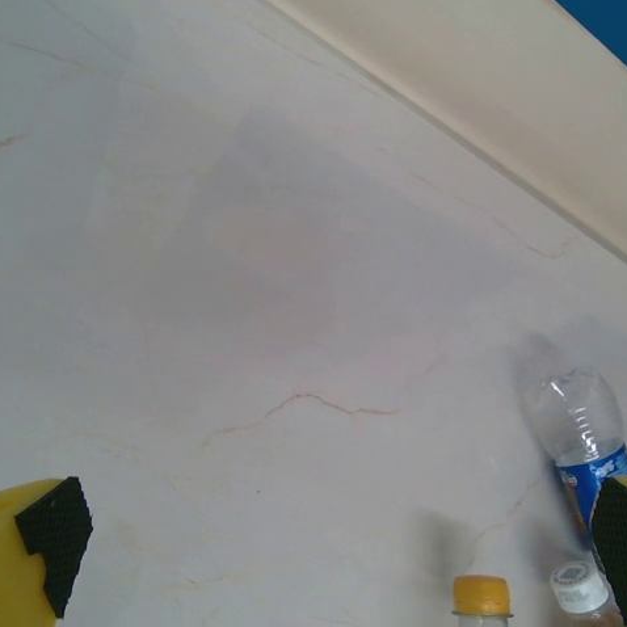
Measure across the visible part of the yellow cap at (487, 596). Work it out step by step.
Real span ≈ 2.9 cm
Opposite edges: (453, 596), (508, 596)
Span in pixels = 508 − 453 = 55 px
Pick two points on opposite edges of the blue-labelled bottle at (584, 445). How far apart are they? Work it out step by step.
Real span ≈ 5.3 cm
Opposite edges: (555, 460), (621, 428)
Span in pixels = √((621 − 555)² + (460 − 428)²) = 73 px
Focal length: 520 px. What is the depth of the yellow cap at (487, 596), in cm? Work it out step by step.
Depth = focal length × real span / span in pixels = 520 × 2.9 / 55 = 27.4 cm
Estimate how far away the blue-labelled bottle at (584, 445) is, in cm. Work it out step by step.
Depth = focal length × real span / span in pixels = 520 × 5.3 / 73 = 37.8 cm
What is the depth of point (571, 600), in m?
0.32
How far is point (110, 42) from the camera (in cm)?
32.4
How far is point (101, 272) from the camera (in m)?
0.27
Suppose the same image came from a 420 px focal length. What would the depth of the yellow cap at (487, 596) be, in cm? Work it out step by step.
Depth = focal length × real span / span in pixels = 420 × 2.9 / 55 = 22.1 cm
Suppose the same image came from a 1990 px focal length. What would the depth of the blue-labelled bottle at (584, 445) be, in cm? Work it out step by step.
Depth = focal length × real span / span in pixels = 1990 × 5.3 / 73 = 144.5 cm
